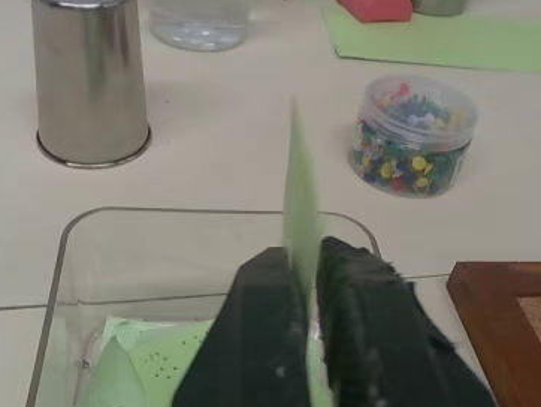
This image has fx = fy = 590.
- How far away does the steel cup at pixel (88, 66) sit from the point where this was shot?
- 10.9 in
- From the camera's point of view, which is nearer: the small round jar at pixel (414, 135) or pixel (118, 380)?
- pixel (118, 380)
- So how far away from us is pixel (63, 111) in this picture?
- 11.4 in
